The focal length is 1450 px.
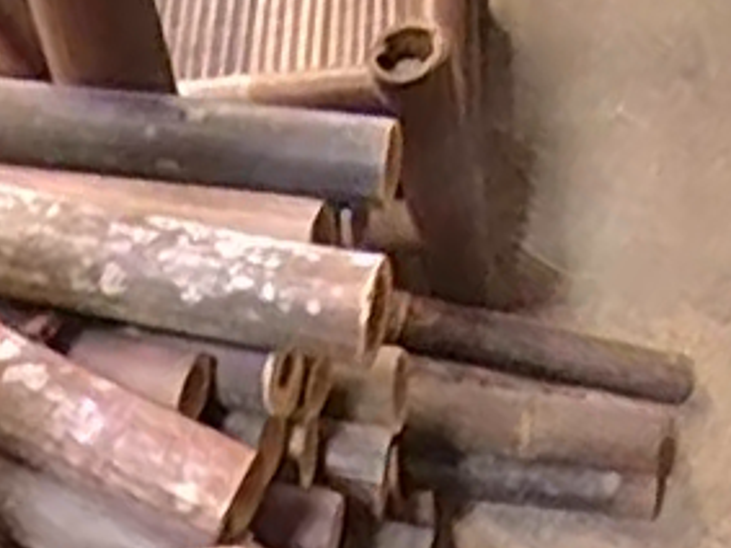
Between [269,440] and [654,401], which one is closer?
[269,440]

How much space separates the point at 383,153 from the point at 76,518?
0.336 m

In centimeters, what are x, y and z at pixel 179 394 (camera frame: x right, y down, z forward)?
(-13.0, 8.4, 102.1)

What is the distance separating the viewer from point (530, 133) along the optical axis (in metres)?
1.928

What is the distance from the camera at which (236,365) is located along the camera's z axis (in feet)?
3.475

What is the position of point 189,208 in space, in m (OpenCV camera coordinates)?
(-0.127, -0.048, 1.056)

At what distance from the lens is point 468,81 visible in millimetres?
1694

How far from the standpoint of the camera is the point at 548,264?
181.2 cm

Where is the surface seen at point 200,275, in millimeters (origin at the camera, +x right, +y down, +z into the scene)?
(-111, 1, 979)

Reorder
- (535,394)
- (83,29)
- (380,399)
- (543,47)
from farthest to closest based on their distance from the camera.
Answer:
(543,47)
(535,394)
(380,399)
(83,29)

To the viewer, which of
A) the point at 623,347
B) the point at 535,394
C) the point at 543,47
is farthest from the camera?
the point at 543,47

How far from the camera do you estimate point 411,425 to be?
5.203 ft

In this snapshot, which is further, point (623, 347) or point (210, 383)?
point (623, 347)

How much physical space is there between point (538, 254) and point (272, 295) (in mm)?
893

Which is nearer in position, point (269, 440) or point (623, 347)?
point (269, 440)

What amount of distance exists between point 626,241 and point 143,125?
3.069 ft

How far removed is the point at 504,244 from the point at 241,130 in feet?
2.491

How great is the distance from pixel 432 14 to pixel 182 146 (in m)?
0.614

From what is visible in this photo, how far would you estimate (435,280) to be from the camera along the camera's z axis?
173.1 cm

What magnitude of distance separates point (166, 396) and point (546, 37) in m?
1.203

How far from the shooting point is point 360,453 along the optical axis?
1.296 m

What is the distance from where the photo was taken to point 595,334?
1.756 metres

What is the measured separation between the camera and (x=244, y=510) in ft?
3.576
